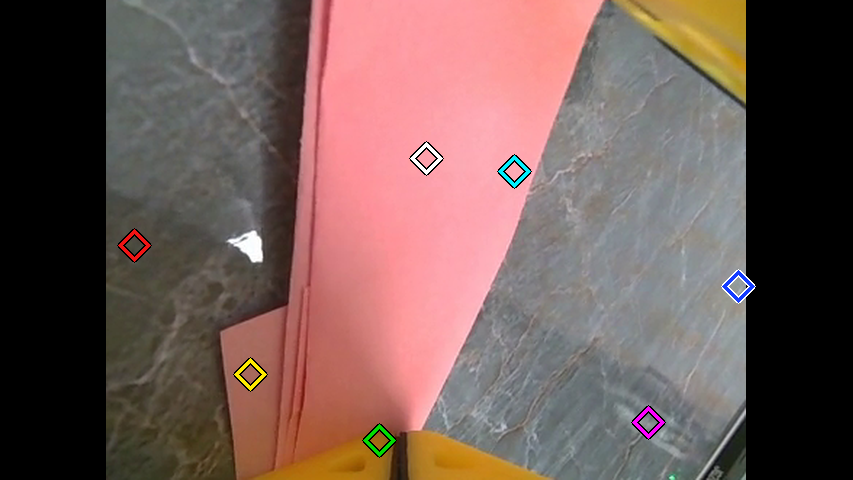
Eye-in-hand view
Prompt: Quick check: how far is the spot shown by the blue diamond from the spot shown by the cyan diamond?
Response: 19.1 cm

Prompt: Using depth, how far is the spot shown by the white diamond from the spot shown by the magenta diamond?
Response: 18.3 cm

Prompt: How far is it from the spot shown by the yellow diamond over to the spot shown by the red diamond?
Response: 2.3 cm

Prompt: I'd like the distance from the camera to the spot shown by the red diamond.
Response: 5.1 cm

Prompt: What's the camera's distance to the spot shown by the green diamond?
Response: 8.4 cm

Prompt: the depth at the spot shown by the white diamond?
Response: 7.4 cm

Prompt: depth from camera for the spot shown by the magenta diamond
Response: 21.7 cm

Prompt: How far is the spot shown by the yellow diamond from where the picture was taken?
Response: 6.7 cm

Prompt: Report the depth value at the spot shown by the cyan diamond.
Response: 9.0 cm

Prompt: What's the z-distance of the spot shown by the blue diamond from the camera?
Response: 24.1 cm

